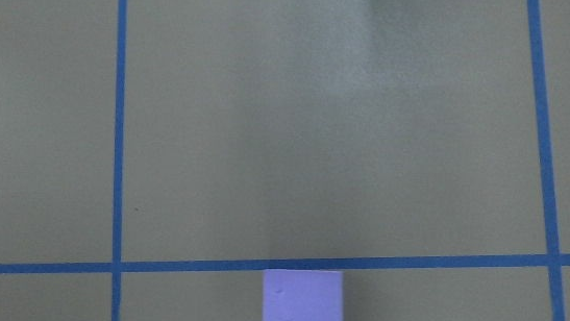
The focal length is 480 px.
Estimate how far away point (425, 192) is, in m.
0.46
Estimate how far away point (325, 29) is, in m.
0.49
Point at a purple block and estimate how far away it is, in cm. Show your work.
Pixel: (302, 311)
Edges: (263, 310), (342, 310)
Size in pixels = 342 - 263 = 79 px
Actual size ≈ 6.5 cm
Distance = focal length × actual size / size in pixels = 480 × 6.5 / 79 = 39.5 cm
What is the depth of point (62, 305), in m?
0.52
